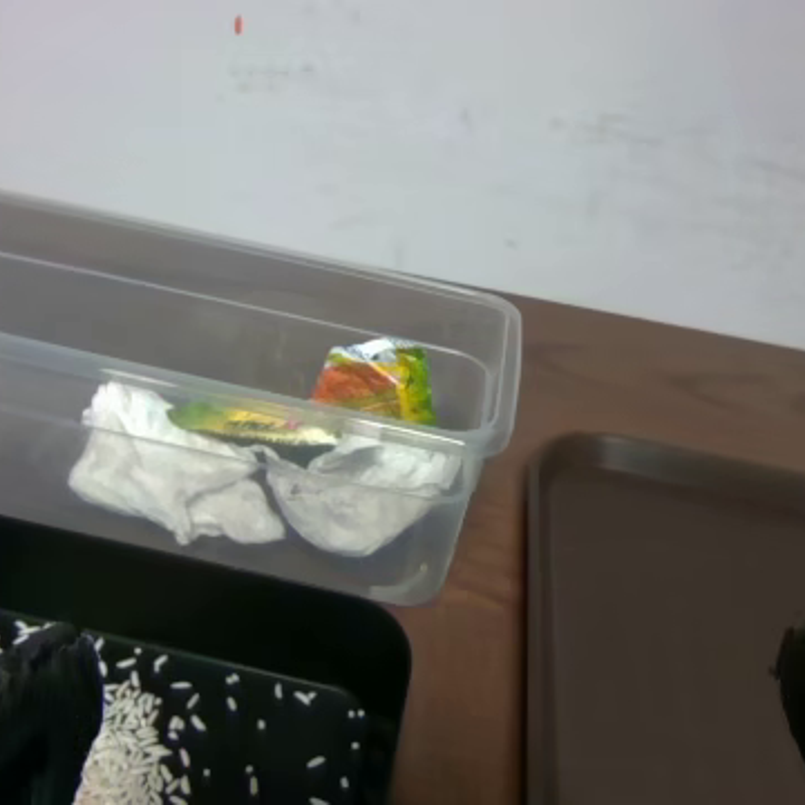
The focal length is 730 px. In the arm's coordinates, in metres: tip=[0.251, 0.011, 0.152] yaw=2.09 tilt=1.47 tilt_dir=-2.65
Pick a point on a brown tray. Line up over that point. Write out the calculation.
Brown tray: pixel (692, 548)
Where the gripper would land: below the picture
Error right in the picture: about 0.167 m
Error up in the picture: about 0.217 m
Picture right, in the arm's axes = (cos(yaw), sin(yaw)) = (cos(2.09), sin(2.09)) = (-0.496, 0.868)
Picture up, in the arm's axes = (-sin(yaw), cos(yaw)) = (-0.868, -0.496)
Move = error right * picture right + error up * picture up = 0.167 * (-0.496, 0.868) + 0.217 * (-0.868, -0.496) = (-0.271, 0.037) m
Target = tip + move = (0.251, 0.011) + (-0.271, 0.037) = (-0.020, 0.048) m
Distance to move = sqrt((-0.271)^2 + 0.037^2) = 0.274 m
Lined up already (within 0.02 m)? 0.274 >= 0.02, so no
